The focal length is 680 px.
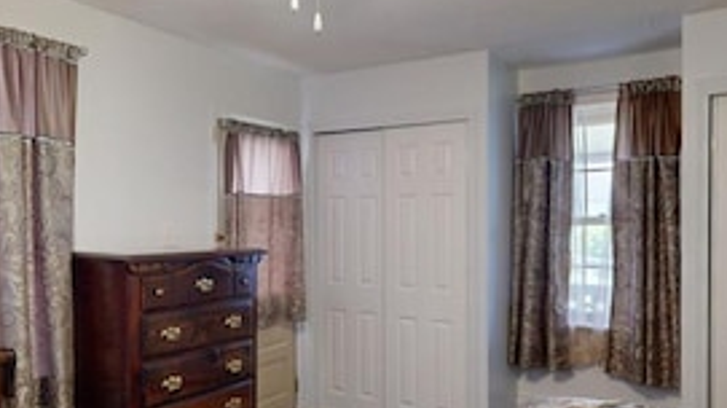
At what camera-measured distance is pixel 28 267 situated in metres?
2.82

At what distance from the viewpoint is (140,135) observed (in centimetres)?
359

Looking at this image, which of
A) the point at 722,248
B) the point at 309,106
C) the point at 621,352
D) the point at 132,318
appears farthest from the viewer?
the point at 309,106

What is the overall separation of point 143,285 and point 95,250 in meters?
0.54

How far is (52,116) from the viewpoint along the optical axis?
3.01 meters

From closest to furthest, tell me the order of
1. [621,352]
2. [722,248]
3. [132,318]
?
[132,318]
[722,248]
[621,352]

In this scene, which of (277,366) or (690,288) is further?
(277,366)

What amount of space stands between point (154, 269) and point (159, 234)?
2.43 feet

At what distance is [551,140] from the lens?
4.31 meters

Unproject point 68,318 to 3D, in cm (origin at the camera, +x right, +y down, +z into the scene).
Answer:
(-134, 52, 297)

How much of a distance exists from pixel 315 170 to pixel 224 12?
1.62 m

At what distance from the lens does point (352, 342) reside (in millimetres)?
4605

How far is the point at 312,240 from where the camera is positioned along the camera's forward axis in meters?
4.80

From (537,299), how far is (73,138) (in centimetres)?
283

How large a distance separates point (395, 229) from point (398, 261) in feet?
0.70

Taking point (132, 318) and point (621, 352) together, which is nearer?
point (132, 318)

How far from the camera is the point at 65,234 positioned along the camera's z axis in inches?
118

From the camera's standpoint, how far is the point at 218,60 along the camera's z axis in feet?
13.6

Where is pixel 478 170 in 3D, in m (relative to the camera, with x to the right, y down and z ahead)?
(0.68, -0.18, 4.16)

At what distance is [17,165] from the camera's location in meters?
2.83

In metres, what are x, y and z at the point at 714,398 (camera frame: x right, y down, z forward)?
(1.75, 0.98, 3.35)

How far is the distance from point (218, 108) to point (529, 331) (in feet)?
7.72

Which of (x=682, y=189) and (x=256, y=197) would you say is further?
(x=256, y=197)
